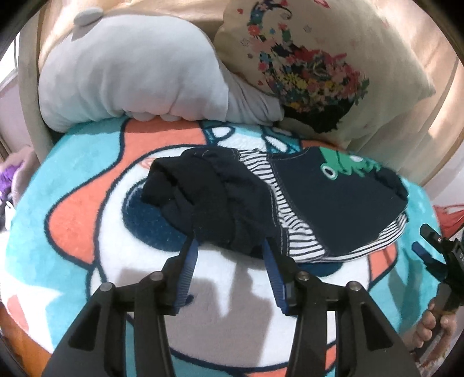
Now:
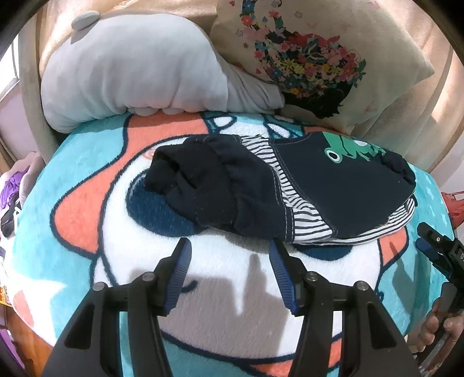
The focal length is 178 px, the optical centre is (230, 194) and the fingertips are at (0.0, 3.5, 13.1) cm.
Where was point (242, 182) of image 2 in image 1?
[240, 202]
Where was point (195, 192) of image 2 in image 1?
[193, 209]
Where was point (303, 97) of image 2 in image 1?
[303, 111]
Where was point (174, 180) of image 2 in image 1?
[171, 194]
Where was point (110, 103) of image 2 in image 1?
[107, 106]
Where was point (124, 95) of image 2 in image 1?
[123, 99]
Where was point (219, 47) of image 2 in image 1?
[222, 55]
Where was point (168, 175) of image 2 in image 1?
[165, 188]
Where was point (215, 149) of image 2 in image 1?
[214, 166]
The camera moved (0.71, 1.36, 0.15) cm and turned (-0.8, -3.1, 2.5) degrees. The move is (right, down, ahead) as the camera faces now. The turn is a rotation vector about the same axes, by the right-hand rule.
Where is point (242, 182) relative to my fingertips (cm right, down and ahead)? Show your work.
In image 1: (240, 202)
Lens distortion: small
Without the rotation = (240, 202) rotated by (0.8, 3.1, -2.5) degrees = (250, 199)
Parallax in y = 199 - 182 = 17 px
Pixels from centre = 199 - 194 = 5 px
Depth = (focal length * move down - pixels from centre * move ahead) / parallax = (178 * 1.36 - 5 * 0.15) / 17 = (242.08 - 0.75) / 17 = 241.33 / 17 = 14.2 cm
Right of the camera = (x - centre x) * depth / focal length = (242 - 230) * 14.2 / 178 = 1.0 cm
Down from the camera = (y - centre y) * depth / focal length = (182 - 194) * 14.2 / 178 = -1.0 cm
From the fingertips = (right, down, depth) - fingertips = (1.0, -1.0, 14.2) - (0.0, 3.5, 13.1) = (1.0, -4.5, 1.1) cm
Would the fingertips close on that exact spot? no
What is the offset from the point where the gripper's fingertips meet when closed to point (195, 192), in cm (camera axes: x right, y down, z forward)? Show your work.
In image 1: (193, 209)
Lens distortion: small
Without the rotation = (193, 209) rotated by (0.8, 3.1, -2.5) degrees = (204, 208)
Parallax in y = 208 - 192 = 16 px
Pixels from centre = 208 - 194 = 14 px
Depth = (focal length * move down - pixels from centre * move ahead) / parallax = (178 * 1.36 - 14 * 0.15) / 16 = (242.08 - 2.1) / 16 = 239.98 / 16 = 15.0 cm
Right of the camera = (x - centre x) * depth / focal length = (195 - 230) * 15.0 / 178 = -2.9 cm
Down from the camera = (y - centre y) * depth / focal length = (192 - 194) * 15.0 / 178 = -0.2 cm
From the fingertips = (right, down, depth) - fingertips = (-2.9, -0.2, 15.0) - (0.0, 3.5, 13.1) = (-2.9, -3.7, 1.9) cm
Would the fingertips close on that exact spot? no
